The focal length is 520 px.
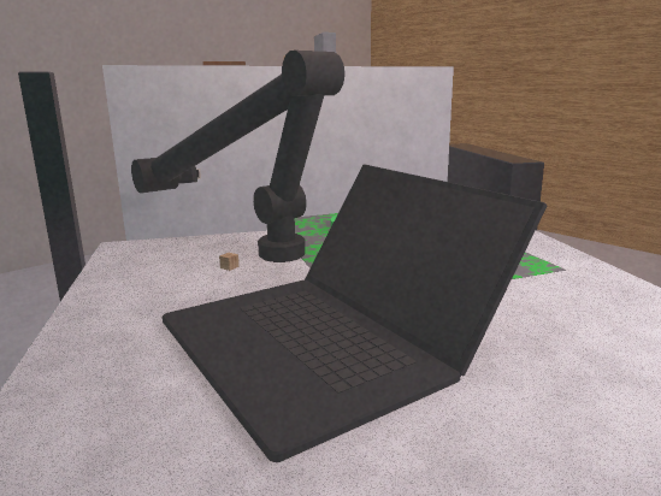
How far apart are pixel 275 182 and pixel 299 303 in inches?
10.57

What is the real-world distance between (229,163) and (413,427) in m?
1.12

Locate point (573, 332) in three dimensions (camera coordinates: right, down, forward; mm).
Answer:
(332, 116, 693)

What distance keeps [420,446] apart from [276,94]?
1.950 ft

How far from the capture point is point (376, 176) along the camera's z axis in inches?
32.80

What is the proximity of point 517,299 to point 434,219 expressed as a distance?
0.715ft

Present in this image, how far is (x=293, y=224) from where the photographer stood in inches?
39.03

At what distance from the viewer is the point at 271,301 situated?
78.0cm

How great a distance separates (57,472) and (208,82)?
44.85 inches

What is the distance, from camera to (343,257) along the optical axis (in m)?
0.81

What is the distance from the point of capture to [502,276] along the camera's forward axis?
0.59 metres

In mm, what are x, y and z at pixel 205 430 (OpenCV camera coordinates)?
(-123, 180, 516)

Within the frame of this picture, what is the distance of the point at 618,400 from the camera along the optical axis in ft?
1.79

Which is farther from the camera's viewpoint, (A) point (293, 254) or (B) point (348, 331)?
(A) point (293, 254)

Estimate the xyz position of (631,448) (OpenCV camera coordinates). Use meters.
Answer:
(0.282, 0.188, 0.474)

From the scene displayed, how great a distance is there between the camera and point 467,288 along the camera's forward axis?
61.8cm

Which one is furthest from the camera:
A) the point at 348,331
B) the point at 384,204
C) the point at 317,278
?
the point at 317,278

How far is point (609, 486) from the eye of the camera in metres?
0.43

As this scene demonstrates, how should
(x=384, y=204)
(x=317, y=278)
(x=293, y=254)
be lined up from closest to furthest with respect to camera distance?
(x=384, y=204) < (x=317, y=278) < (x=293, y=254)

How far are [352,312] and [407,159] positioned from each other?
94.6cm

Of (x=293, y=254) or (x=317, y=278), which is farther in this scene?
(x=293, y=254)

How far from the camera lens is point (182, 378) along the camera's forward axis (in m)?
0.61
